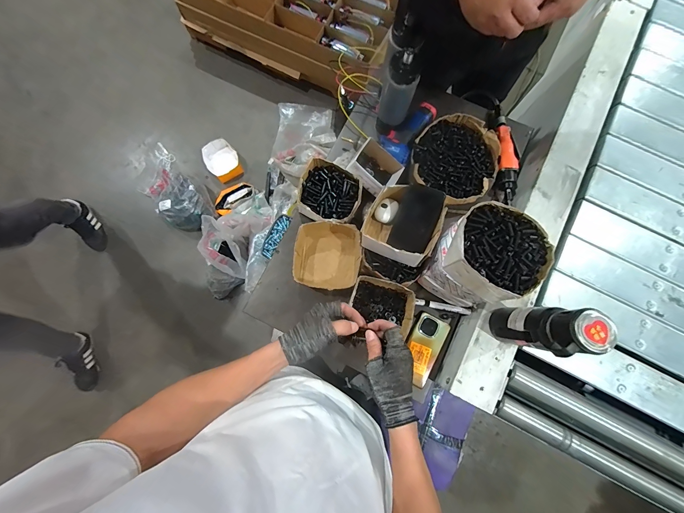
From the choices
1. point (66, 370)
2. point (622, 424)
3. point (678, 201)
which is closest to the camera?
point (622, 424)

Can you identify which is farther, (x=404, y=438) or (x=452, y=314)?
(x=452, y=314)

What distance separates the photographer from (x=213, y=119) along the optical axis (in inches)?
58.52

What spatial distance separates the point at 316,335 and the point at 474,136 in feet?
2.13

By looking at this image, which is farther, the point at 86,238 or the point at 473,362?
the point at 86,238

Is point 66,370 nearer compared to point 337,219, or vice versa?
point 337,219

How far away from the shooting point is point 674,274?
0.67 metres

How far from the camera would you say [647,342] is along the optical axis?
0.65 metres

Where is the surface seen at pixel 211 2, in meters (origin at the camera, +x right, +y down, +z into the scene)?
(-0.609, -1.193, 1.368)

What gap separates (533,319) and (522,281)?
0.263 feet

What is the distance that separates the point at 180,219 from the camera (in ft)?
4.26

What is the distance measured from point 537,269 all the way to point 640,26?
0.86 meters

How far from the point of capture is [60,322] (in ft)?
4.54

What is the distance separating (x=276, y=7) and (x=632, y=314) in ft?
5.43

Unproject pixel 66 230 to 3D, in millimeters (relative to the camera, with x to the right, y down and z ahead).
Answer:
(-1184, -111, 1253)

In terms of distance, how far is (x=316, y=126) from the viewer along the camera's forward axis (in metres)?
1.36

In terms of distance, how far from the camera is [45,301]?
1.33m

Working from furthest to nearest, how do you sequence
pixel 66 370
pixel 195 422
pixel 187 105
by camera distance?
pixel 187 105
pixel 66 370
pixel 195 422

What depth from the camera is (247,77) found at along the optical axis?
1.57 metres

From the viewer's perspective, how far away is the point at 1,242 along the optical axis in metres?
0.90

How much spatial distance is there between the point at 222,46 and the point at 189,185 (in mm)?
840

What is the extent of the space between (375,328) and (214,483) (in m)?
0.28

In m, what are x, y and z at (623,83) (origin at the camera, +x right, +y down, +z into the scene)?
(0.747, -0.458, 0.771)
